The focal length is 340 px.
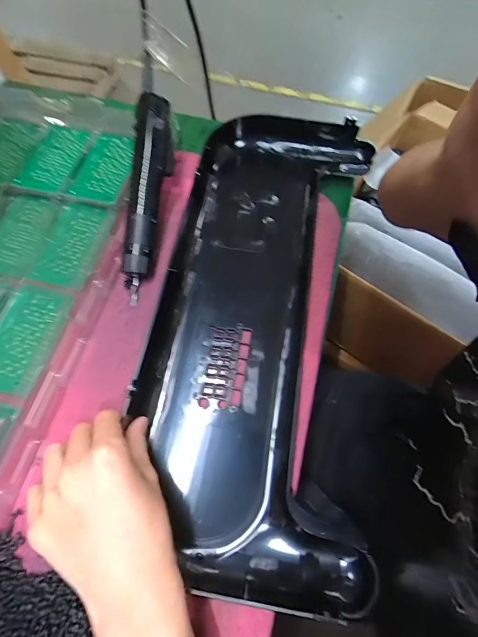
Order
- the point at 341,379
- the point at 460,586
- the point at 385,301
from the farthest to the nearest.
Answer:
the point at 385,301 → the point at 341,379 → the point at 460,586

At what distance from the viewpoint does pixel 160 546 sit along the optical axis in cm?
21.5

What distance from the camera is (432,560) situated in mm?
309

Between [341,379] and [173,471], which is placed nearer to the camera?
[173,471]

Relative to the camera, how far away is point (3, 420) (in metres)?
0.29

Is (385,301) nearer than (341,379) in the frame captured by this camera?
No

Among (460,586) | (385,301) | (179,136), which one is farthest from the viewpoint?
(385,301)

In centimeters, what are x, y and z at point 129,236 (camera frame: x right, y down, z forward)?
(-11.6, -8.7, 36.5)

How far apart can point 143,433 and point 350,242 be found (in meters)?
0.63

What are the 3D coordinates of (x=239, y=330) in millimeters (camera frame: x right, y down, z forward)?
(0, 12, 353)

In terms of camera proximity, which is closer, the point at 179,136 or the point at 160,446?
the point at 160,446

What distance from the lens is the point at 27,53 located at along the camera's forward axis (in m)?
1.59

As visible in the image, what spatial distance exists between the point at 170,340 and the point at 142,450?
0.11 m

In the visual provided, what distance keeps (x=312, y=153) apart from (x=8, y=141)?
39.2cm

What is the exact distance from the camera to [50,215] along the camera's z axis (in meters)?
0.40

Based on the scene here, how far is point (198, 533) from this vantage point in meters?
0.28

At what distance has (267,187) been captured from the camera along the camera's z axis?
441 mm

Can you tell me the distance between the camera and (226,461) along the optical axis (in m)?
0.30

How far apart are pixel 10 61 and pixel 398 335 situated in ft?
5.29

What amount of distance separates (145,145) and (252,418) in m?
0.30

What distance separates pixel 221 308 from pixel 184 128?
28.3 cm

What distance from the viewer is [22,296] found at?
1.159 ft

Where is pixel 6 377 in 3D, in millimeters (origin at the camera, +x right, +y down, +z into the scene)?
(-218, 55, 324)
